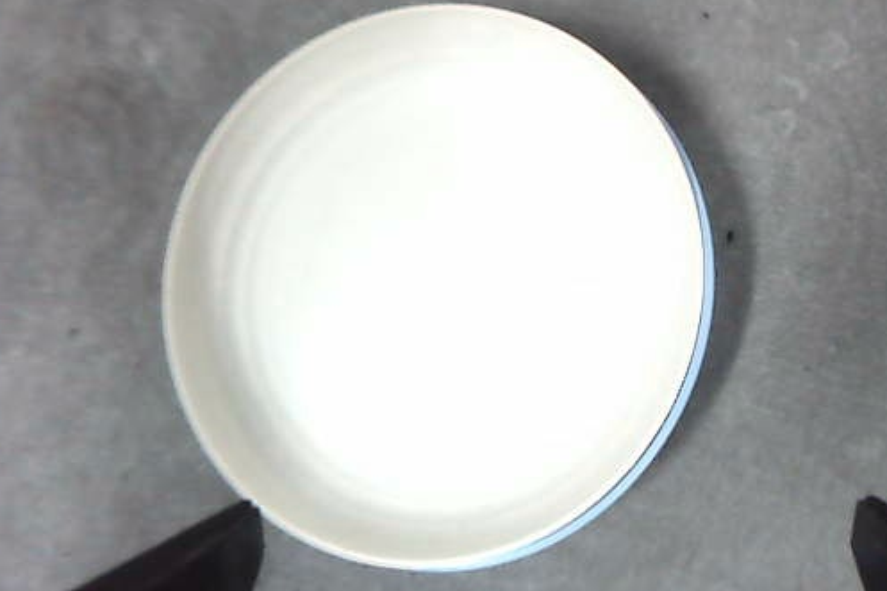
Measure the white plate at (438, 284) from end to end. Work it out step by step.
Physical size ≈ 20.7 cm
Edge pixels: (236, 488), (635, 89)
Size in pixels = √((635 − 236)² + (488 − 89)²) = 564 px
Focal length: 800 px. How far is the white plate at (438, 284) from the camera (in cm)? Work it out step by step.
Depth = focal length × physical size / size in pixels = 800 × 20.7 / 564 = 29.4 cm
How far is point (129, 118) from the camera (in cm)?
38.0
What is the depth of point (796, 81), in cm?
29.3
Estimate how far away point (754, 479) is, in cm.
27.7
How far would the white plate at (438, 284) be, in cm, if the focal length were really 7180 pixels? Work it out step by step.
Depth = focal length × physical size / size in pixels = 7180 × 20.7 / 564 = 263.5 cm
